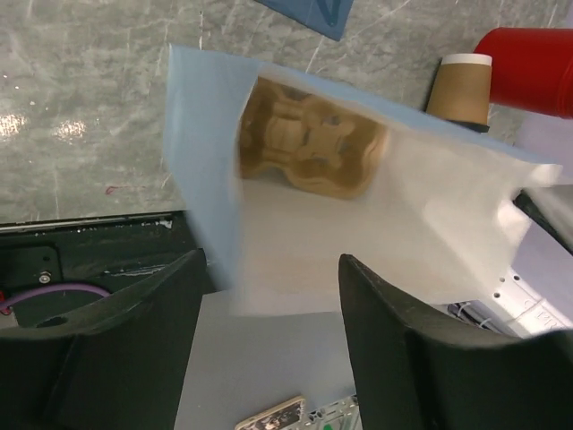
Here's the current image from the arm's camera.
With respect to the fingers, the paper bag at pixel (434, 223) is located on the right.
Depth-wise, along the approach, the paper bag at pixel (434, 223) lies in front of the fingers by 8 centimeters.
